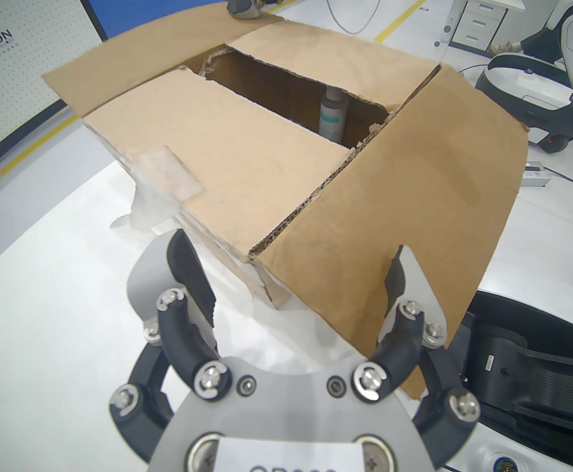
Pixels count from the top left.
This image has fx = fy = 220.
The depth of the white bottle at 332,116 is 298 mm.
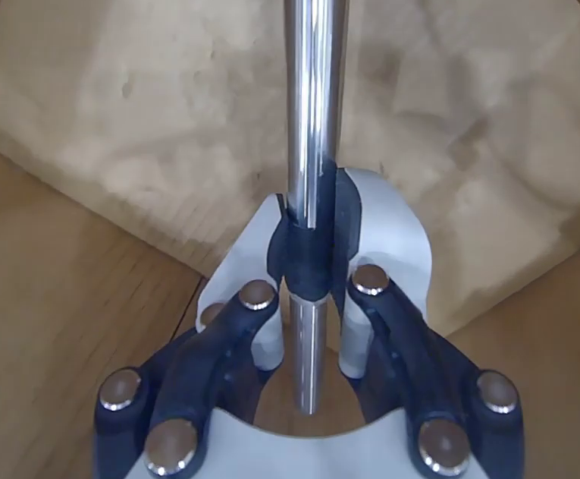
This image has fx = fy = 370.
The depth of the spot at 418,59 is 164 mm.
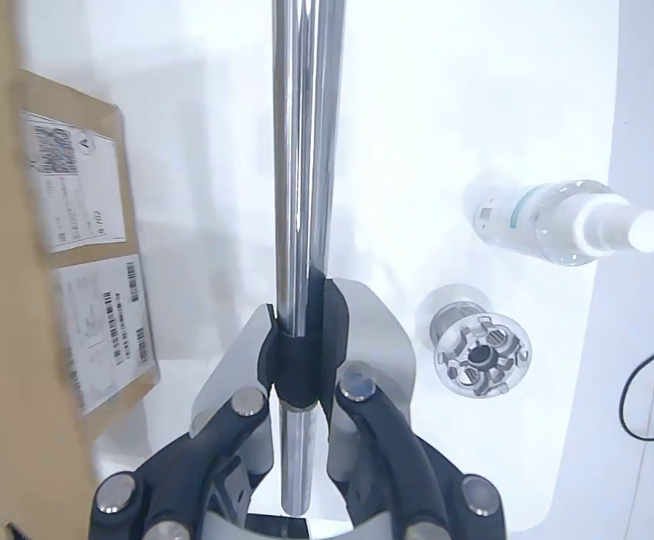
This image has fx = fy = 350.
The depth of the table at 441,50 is 242 mm.
